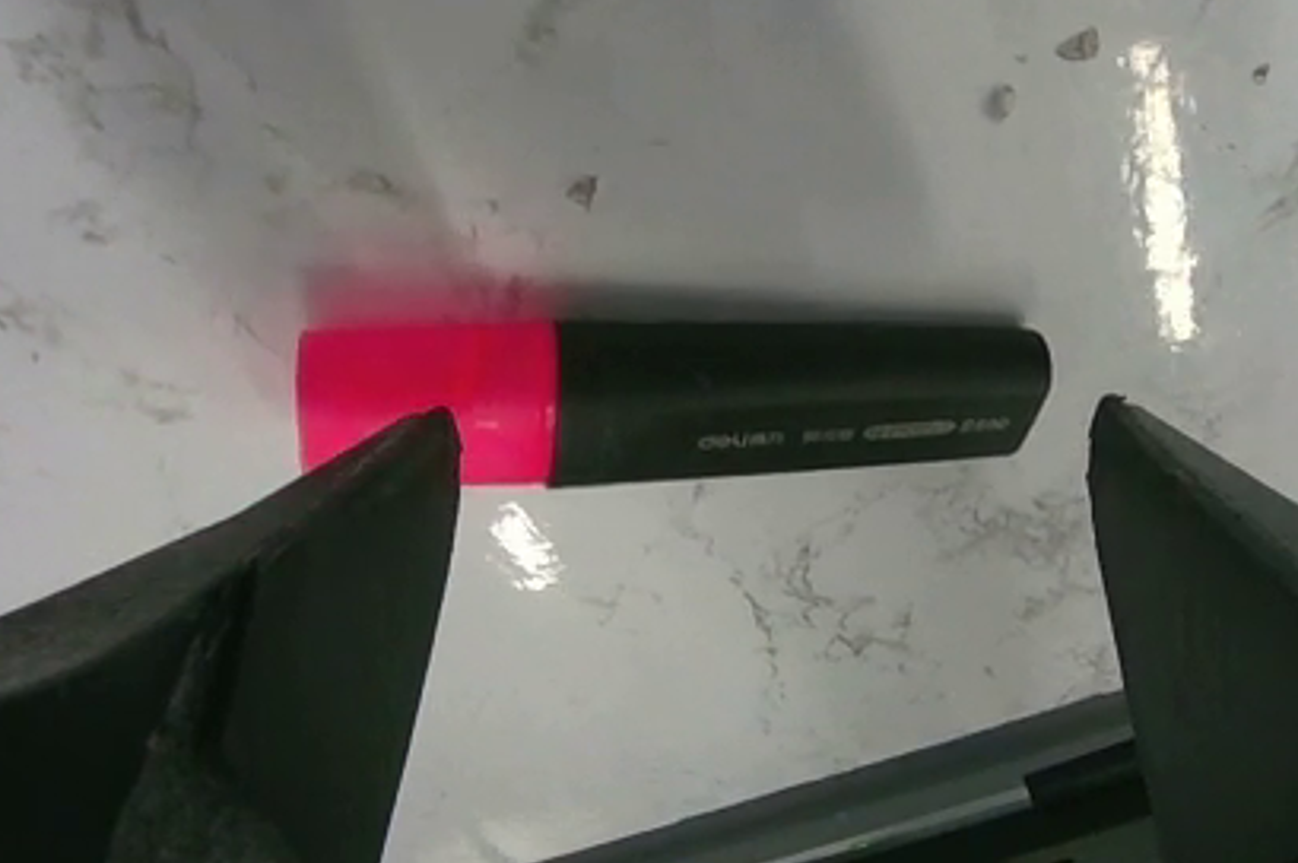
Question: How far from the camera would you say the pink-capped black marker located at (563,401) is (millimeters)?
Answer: About 162 millimeters from the camera.

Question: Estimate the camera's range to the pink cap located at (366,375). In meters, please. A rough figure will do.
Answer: It's about 0.16 meters away.

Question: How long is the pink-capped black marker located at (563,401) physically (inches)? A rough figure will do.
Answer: Around 4 inches long.

